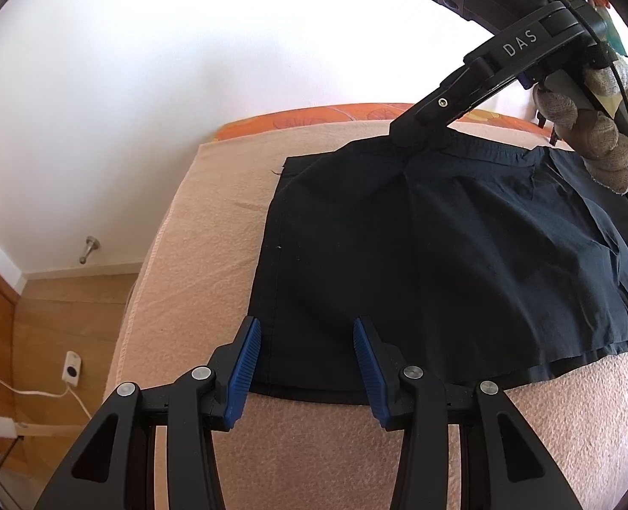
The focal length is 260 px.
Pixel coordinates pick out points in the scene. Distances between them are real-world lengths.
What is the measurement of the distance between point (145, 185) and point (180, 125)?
15.4 cm

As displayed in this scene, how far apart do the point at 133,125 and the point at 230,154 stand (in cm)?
24.6

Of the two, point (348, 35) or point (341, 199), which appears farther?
point (348, 35)

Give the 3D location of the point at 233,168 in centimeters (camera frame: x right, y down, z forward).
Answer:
(-7.4, -8.1, 22.8)

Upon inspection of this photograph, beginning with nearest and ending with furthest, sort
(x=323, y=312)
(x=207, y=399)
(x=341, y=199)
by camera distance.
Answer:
(x=207, y=399) < (x=323, y=312) < (x=341, y=199)

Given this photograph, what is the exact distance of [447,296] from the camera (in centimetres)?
12.1

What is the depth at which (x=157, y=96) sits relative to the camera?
0.960 feet

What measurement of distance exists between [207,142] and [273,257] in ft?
1.037

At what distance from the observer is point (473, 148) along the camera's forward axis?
0.172 m

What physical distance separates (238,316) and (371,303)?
0.068 metres

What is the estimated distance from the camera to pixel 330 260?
14.3 centimetres

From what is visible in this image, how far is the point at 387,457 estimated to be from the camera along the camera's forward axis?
0.081 metres

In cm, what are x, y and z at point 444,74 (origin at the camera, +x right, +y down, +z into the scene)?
(19.5, -26.9, 28.8)

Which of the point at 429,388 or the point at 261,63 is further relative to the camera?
the point at 261,63

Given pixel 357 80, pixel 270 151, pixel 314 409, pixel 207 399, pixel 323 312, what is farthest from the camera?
pixel 357 80

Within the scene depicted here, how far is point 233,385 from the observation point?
0.234ft

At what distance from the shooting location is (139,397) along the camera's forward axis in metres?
0.059

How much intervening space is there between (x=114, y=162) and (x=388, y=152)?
473mm

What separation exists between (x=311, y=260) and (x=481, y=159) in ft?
0.545

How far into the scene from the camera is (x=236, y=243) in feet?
0.530

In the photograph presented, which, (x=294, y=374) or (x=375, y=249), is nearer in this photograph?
(x=294, y=374)

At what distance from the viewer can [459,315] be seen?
0.114 meters

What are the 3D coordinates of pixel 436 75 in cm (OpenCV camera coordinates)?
(18.3, -26.5, 29.0)
